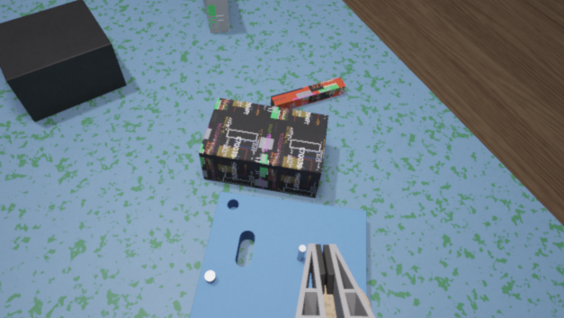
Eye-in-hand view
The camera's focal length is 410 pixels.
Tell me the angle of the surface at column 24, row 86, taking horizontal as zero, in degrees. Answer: 90
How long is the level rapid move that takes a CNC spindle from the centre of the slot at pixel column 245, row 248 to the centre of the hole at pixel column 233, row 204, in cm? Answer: 4.6
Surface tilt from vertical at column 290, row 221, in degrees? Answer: 90
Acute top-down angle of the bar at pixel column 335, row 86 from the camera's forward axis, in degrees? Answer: 63
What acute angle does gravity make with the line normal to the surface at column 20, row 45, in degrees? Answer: 0
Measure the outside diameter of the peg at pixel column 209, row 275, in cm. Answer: 0.9
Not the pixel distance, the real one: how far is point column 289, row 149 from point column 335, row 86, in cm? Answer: 14.2
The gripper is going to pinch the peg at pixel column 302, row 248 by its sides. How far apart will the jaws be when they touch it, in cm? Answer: 0.6
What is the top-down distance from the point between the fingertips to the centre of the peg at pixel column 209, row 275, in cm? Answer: 8.6
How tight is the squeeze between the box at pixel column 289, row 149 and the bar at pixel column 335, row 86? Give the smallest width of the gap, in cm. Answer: 3.2
